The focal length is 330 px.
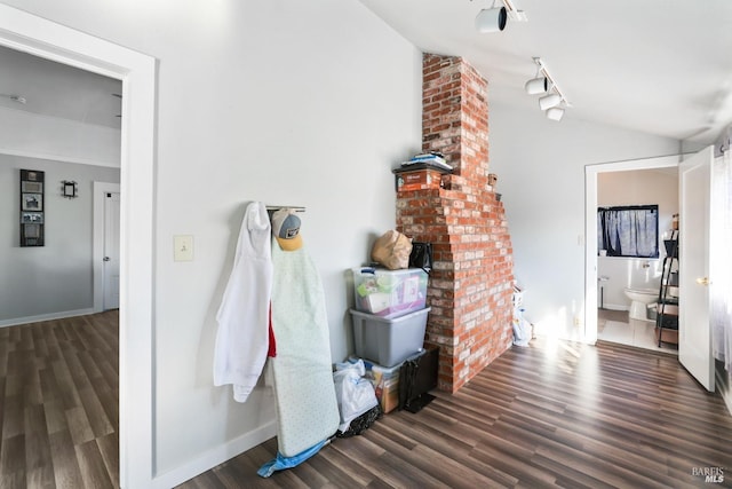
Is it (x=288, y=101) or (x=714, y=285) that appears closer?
(x=288, y=101)

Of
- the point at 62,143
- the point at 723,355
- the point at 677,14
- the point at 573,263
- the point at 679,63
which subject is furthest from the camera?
the point at 62,143

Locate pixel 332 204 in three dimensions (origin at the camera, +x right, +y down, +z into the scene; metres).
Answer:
(-0.25, -0.30, 2.48)

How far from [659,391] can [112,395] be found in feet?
14.6

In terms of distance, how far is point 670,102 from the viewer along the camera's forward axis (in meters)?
2.53

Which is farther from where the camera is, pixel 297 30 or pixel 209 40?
pixel 297 30

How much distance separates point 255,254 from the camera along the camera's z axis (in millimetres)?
1852

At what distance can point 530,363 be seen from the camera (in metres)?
3.32

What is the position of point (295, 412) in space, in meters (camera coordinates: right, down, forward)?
(-0.40, 0.96, 1.89)

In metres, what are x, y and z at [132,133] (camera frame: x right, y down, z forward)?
(-1.09, -0.52, 1.54)

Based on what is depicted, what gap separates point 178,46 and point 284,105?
0.64 metres

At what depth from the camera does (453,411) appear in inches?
95.3

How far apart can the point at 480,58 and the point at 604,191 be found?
4.11m

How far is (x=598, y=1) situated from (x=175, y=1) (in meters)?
2.13

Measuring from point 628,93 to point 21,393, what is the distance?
17.6ft

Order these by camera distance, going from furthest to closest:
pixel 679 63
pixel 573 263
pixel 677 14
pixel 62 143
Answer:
pixel 62 143 > pixel 573 263 > pixel 679 63 > pixel 677 14

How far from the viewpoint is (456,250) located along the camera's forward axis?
2779 millimetres

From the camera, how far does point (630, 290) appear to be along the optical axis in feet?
16.9

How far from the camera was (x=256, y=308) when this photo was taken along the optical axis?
1.85 metres

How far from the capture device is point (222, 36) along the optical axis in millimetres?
1843

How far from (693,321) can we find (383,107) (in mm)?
3432

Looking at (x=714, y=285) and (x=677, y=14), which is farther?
(x=714, y=285)

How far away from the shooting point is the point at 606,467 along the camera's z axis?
181 centimetres
